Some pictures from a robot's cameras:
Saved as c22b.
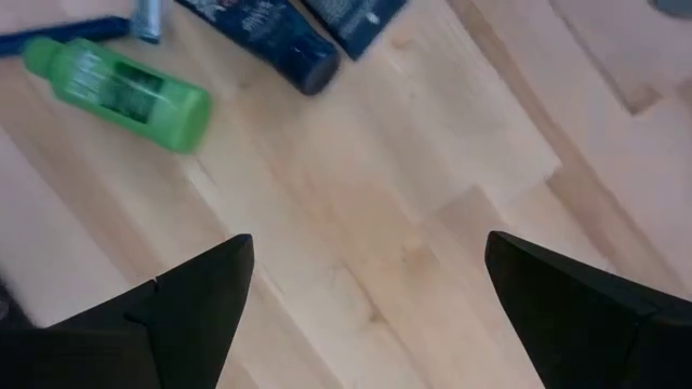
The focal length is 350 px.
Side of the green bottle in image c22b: left.
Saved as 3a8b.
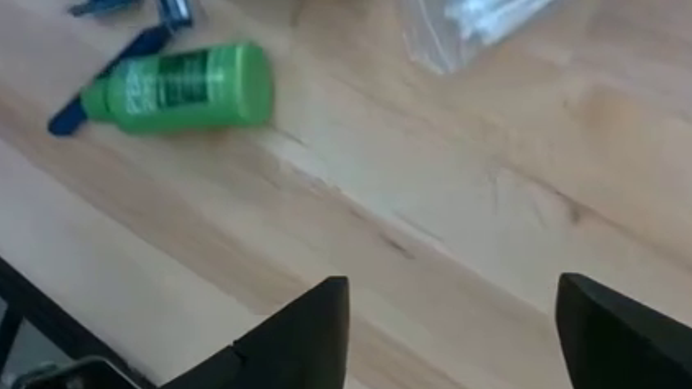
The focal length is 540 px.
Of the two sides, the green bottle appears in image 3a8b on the left.
